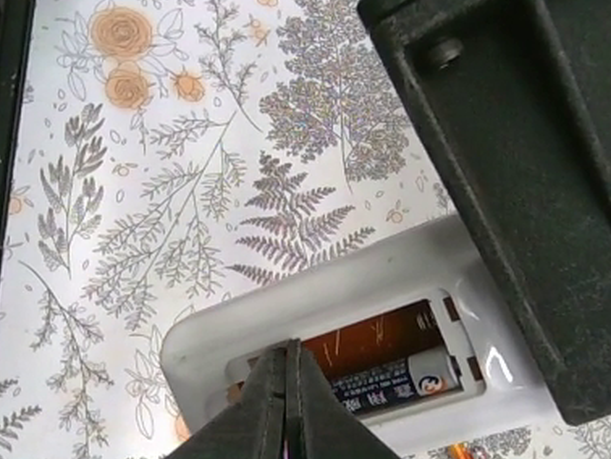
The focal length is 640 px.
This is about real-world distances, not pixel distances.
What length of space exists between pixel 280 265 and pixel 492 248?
0.29 metres

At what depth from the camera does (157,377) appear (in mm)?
355

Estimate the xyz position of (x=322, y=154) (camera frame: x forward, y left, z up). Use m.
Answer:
(0.431, -0.011, 0.050)

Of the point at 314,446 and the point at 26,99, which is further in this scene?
the point at 26,99

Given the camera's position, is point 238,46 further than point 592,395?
Yes

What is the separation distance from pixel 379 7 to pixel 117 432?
303 millimetres

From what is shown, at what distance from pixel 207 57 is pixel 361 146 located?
0.12m

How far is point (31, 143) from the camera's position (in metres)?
0.38

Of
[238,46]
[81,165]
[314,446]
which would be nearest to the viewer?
[314,446]

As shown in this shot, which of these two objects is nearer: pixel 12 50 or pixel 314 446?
pixel 314 446

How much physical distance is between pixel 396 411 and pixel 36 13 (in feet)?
1.24

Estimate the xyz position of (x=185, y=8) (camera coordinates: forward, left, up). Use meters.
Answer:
(0.440, 0.082, 0.149)

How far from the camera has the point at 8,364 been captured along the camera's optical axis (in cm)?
33.7

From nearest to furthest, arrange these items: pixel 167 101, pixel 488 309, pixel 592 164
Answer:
pixel 592 164 < pixel 488 309 < pixel 167 101

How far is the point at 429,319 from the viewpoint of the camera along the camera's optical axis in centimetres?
13.4

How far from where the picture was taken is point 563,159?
10.9cm

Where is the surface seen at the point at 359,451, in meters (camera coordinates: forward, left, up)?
(0.085, -0.007, -0.030)

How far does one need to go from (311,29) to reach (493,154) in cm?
37.4

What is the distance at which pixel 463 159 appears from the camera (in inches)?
4.38

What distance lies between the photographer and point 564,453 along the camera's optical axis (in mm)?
405

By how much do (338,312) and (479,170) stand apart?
0.144ft

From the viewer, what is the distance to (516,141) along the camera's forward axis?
4.33 inches

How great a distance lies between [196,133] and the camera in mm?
412
